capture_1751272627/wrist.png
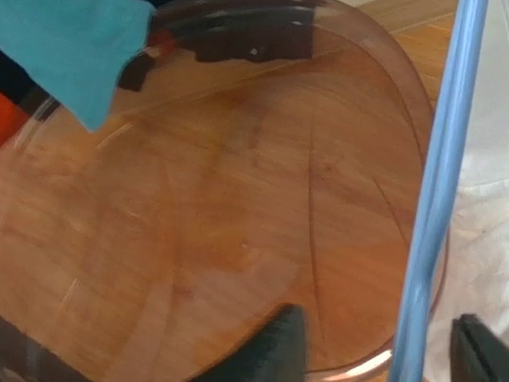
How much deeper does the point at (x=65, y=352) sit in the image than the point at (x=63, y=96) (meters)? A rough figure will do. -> 0.12m
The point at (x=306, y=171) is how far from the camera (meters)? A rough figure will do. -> 0.60m
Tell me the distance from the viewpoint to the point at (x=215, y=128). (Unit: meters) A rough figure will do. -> 0.67m
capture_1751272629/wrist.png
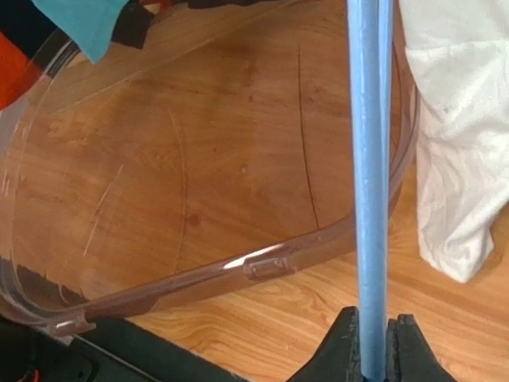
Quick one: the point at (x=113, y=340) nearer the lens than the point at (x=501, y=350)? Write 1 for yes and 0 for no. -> 0
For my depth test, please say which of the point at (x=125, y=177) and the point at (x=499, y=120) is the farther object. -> the point at (x=125, y=177)
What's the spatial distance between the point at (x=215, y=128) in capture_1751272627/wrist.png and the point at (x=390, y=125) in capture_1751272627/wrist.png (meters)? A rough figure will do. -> 0.19m
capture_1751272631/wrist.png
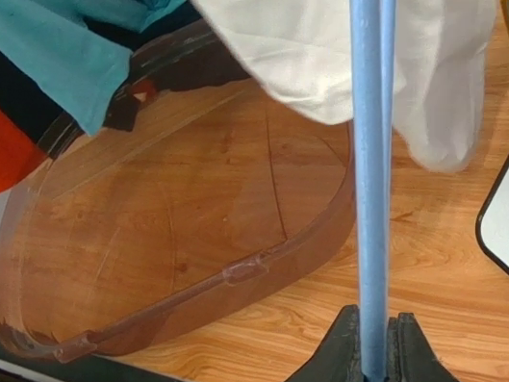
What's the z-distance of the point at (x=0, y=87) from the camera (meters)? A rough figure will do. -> 0.72m
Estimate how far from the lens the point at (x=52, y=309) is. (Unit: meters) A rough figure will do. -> 0.81m
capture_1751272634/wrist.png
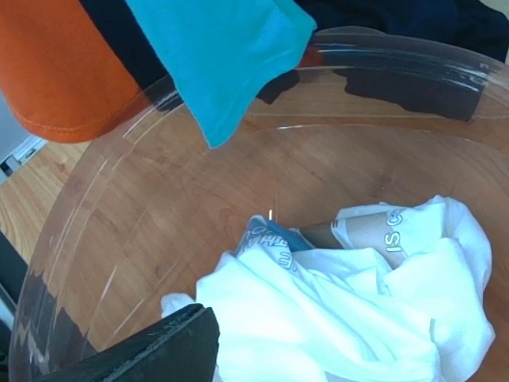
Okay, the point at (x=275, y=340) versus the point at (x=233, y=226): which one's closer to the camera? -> the point at (x=275, y=340)
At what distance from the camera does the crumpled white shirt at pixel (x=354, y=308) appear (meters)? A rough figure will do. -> 0.41m
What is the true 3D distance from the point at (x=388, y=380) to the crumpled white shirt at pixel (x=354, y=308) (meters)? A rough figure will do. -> 0.05m
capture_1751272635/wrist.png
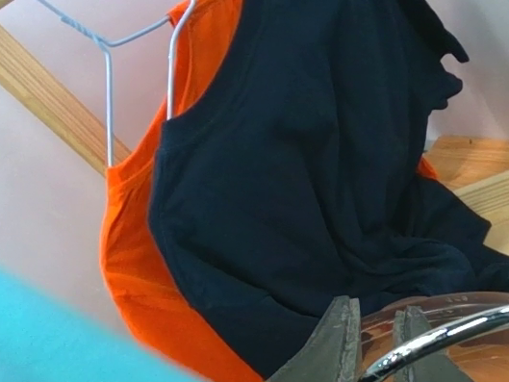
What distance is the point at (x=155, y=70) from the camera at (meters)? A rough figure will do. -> 0.79m
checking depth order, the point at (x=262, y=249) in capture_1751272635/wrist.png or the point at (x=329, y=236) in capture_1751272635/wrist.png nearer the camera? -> the point at (x=262, y=249) in capture_1751272635/wrist.png
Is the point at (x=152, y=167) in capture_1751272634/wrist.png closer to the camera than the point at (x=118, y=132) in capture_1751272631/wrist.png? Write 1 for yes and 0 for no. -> 1
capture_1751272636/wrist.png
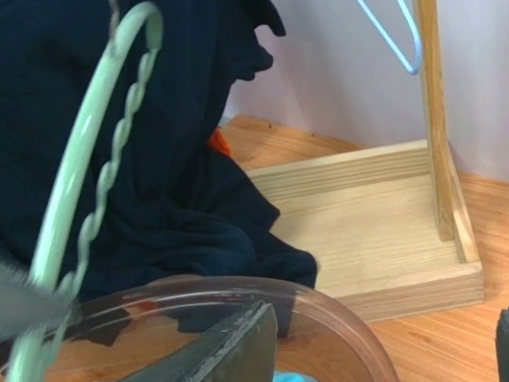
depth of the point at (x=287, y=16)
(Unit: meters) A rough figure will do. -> 0.84m
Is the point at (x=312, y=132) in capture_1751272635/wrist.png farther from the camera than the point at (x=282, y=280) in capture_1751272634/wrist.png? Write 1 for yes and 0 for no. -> 1
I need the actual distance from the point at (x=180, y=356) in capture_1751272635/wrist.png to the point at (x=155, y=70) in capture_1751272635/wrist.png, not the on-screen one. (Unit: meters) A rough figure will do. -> 0.35m
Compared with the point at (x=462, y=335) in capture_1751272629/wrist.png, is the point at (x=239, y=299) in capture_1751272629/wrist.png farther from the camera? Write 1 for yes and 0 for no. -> 1
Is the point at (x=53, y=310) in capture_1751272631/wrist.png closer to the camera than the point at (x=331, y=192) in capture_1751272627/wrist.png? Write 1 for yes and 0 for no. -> 0
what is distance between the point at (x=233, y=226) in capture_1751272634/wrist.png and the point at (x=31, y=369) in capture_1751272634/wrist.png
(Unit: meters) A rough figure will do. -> 0.20m
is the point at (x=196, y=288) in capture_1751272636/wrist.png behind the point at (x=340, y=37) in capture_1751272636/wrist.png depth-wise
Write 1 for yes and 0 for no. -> 0
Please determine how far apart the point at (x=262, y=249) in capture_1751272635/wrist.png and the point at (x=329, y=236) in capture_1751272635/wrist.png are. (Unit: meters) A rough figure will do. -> 0.13m
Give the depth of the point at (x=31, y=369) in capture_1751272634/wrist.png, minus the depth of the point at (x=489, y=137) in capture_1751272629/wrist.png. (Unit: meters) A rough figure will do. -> 0.09m
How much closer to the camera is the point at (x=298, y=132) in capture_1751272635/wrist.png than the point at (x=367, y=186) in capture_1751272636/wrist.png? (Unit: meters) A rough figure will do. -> 0.18m
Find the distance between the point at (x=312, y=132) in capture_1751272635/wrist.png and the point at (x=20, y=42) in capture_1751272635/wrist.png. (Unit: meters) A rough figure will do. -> 0.31m
